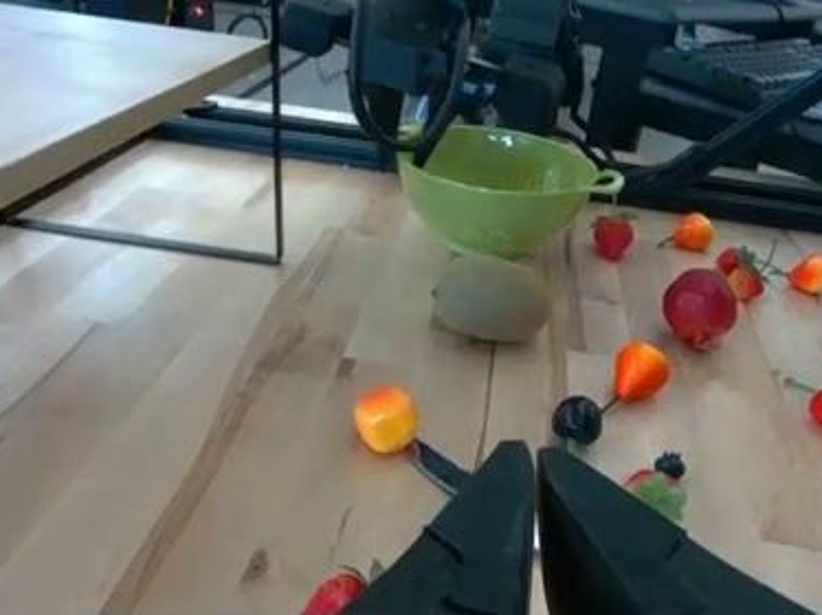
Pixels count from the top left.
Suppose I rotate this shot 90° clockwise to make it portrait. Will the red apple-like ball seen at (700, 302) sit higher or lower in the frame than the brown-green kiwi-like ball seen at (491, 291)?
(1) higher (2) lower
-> 2
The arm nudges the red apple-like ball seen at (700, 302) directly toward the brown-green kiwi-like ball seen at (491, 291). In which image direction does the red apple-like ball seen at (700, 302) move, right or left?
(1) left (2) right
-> 1
